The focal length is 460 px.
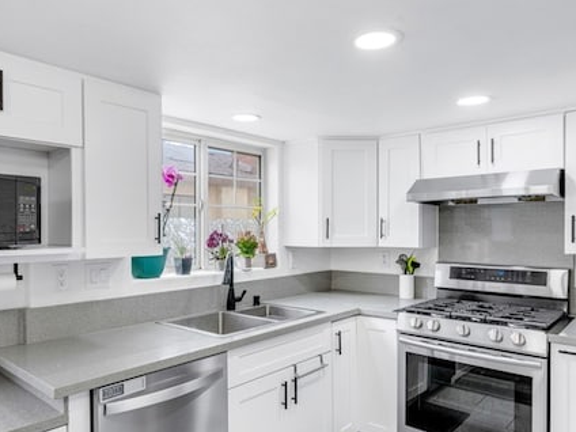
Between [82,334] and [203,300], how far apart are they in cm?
78

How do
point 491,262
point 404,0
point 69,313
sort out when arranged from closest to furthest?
1. point 404,0
2. point 69,313
3. point 491,262

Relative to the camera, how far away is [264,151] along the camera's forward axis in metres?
3.62

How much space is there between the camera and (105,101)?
206 cm

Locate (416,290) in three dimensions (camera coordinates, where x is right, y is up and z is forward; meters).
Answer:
(0.95, -0.55, 3.43)

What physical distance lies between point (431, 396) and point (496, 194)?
1.21 metres

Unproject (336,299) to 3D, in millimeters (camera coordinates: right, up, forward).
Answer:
(351, -614, 3369)

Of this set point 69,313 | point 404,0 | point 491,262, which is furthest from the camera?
point 491,262

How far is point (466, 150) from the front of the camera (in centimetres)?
297

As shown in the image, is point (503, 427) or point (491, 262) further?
point (491, 262)

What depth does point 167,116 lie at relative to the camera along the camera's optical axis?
2.73 m

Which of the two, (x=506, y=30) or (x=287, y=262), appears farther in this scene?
(x=287, y=262)

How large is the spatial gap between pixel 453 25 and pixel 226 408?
1.82 metres

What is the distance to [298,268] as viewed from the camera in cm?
362

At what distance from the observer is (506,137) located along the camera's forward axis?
9.24 ft

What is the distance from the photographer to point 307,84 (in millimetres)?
2173

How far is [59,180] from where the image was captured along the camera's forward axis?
208 centimetres

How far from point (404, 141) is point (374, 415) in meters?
1.83

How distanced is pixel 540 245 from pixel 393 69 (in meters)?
1.67

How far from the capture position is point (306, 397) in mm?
2590

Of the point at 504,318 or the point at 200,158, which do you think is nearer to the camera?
the point at 504,318

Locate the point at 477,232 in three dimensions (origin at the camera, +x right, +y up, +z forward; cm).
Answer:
(129, -12, 317)

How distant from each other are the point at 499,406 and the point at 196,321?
1727 mm
